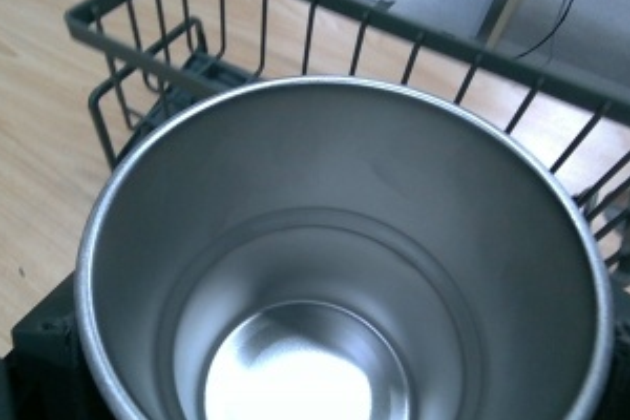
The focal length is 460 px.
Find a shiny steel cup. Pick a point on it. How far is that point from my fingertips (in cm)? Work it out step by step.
Where the fingertips would meet: at (318, 263), depth ≈ 11.2 cm
Shiny steel cup: at (343, 301), depth ≈ 11.6 cm
Ahead = object depth - fingertip depth = 11.6 - 11.2 = 0.4 cm
Right of the fingertips ≈ 0.7 cm
Down from the fingertips ≈ 1.0 cm
Distance = sqrt(ahead^2 + right^2 + down^2) = sqrt(0.4^2 + 0.7^2 + 1.0^2) = 1.3 cm
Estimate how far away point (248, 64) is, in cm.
34.3
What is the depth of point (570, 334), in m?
0.062
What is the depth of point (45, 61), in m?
0.329
